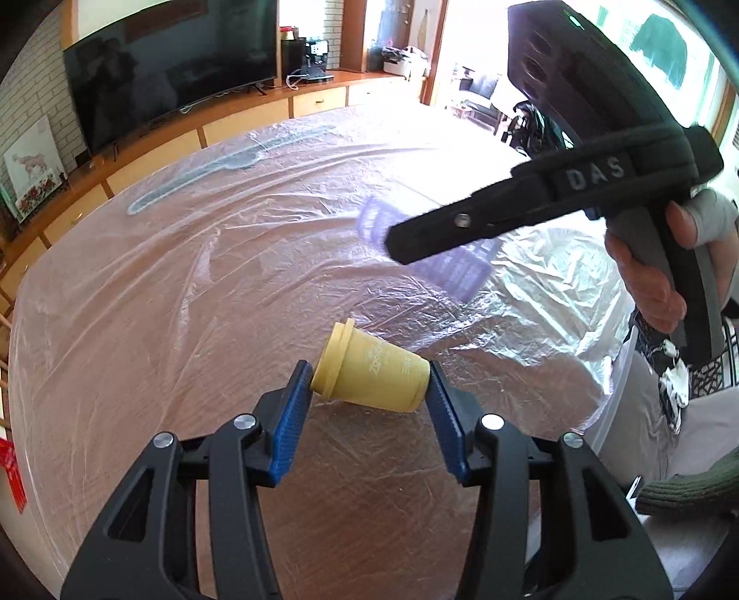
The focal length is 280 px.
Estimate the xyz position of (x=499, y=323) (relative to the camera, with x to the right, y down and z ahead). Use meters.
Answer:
(0.083, 0.012, 0.162)

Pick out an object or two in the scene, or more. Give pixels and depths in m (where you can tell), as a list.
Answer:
- wooden table [139, 300]: 0.147 m
- lilac tray [444, 268]
- yellow paper cup [370, 376]: 0.107 m
- TV [171, 74]

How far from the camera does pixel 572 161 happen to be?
6.4 centimetres

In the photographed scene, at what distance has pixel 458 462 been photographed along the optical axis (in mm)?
70

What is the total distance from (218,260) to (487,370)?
0.18 metres

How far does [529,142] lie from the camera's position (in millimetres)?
1420

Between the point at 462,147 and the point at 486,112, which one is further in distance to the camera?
the point at 486,112

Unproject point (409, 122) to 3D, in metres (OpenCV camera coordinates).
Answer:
(0.062, -0.254, 0.337)

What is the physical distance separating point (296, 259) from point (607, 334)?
242mm

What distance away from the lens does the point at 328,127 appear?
11.98 inches

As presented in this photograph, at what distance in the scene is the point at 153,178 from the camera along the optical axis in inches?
9.15

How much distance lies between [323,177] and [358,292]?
13.1 cm

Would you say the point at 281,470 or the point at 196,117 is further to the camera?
the point at 196,117

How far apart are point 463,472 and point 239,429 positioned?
66 millimetres

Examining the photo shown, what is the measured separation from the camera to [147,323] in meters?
0.14

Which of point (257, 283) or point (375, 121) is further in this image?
point (375, 121)

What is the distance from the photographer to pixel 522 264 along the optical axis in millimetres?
194

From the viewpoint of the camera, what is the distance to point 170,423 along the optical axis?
0.11m
